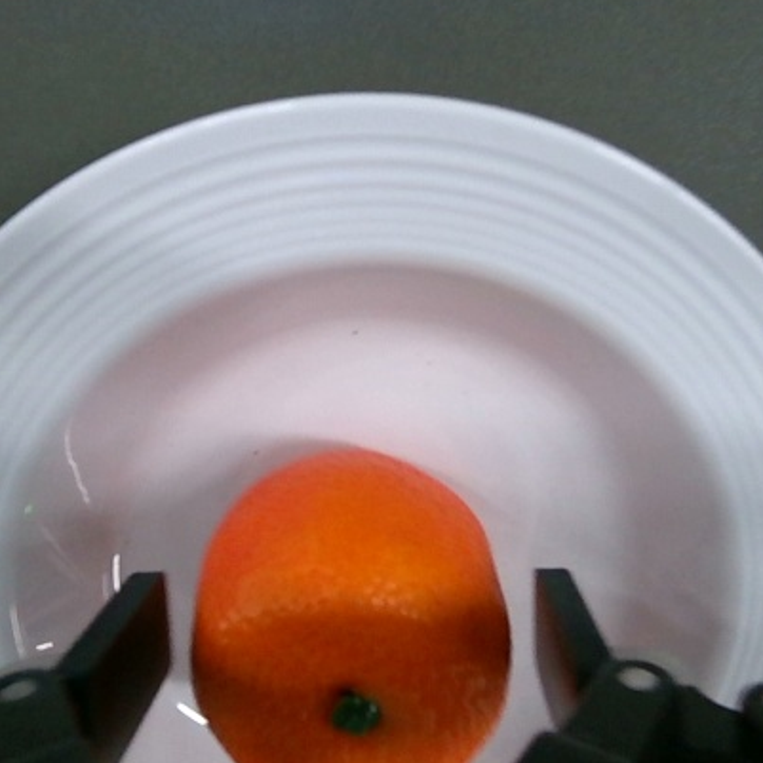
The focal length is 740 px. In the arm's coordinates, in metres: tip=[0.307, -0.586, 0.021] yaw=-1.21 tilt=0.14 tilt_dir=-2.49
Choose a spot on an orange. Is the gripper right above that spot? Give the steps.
Orange: pixel (351, 619)
Going straight down, the gripper lands at: (353, 627)
Gap right in the image ≈ 0.001 m
Gap up in the image ≈ 0.022 m
Image right, in the arm's axes = (cos(yaw), sin(yaw)) = (cos(-1.21), sin(-1.21)) = (0.353, -0.936)
Image up, in the arm's axes = (-sin(yaw), cos(yaw)) = (0.936, 0.353)
Move = gap right × image right + gap up × image up = 0.001 × (0.353, -0.936) + 0.022 × (0.936, 0.353) = (0.021, 0.007) m
New position = tip + move = (0.307, -0.586) + (0.021, 0.007) = (0.328, -0.579) m
Distance to move = √(0.021² + 0.007²) = 0.022 m
Lined up (within 0.02 m)? 0.022 ≥ 0.02, so no
